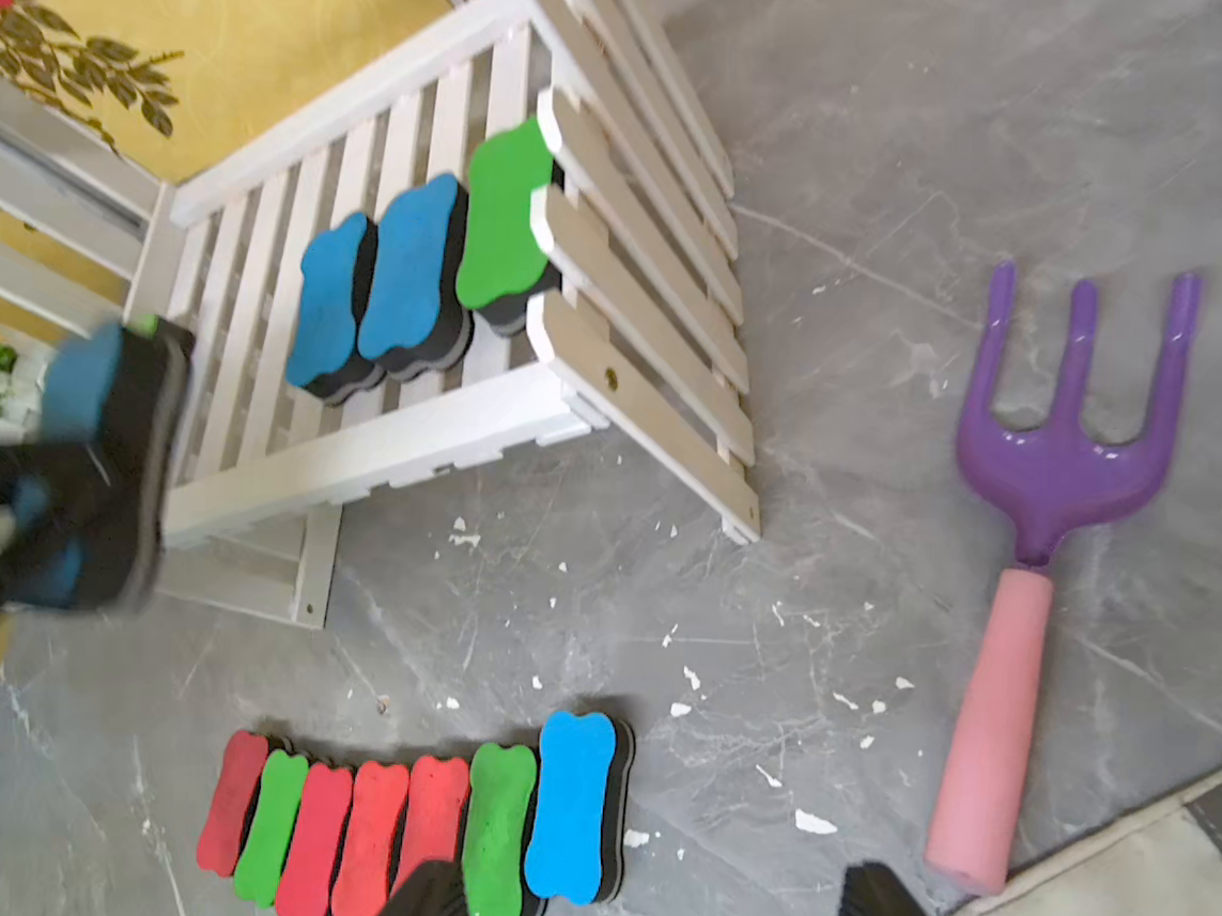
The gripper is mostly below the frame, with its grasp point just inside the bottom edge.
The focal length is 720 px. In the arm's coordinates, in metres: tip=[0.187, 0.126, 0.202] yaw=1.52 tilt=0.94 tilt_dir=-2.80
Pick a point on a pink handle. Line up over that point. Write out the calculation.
Pink handle: pixel (996, 718)
Where the gripper would land: (901, 840)
Gap right in the image ≈ 0.038 m
Gap up in the image ≈ 0.037 m
Image right, in the arm's axes = (cos(yaw), sin(yaw)) = (cos(1.52), sin(1.52)) = (0.051, 0.999)
Image up, in the arm's axes = (-sin(yaw), cos(yaw)) = (-0.999, 0.051)
Move = gap right × image right + gap up × image up = 0.038 × (0.051, 0.999) + 0.037 × (-0.999, 0.051) = (-0.035, 0.040) m
Target = tip + move = (0.187, 0.126) + (-0.035, 0.040) = (0.152, 0.166) m
Length of the move = √((-0.035)² + 0.040²) = 0.053 m
Already lined up (within 0.02 m)? 0.053 ≥ 0.02, so no
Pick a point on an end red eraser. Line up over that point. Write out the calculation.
End red eraser: pixel (248, 745)
Where the gripper would land: (901, 840)
Gap right in the image ≈ -0.353 m
Gap up in the image ≈ 0.036 m
Image right, in the arm's axes = (cos(yaw), sin(yaw)) = (cos(1.52), sin(1.52)) = (0.051, 0.999)
Image up, in the arm's axes = (-sin(yaw), cos(yaw)) = (-0.999, 0.051)
Move = gap right × image right + gap up × image up = -0.353 × (0.051, 0.999) + 0.036 × (-0.999, 0.051) = (-0.054, -0.351) m
Target = tip + move = (0.187, 0.126) + (-0.054, -0.351) = (0.133, -0.225) m
Length of the move = √((-0.054)² + (-0.351)²) = 0.355 m
Already lined up (within 0.02 m)? 0.355 ≥ 0.02, so no
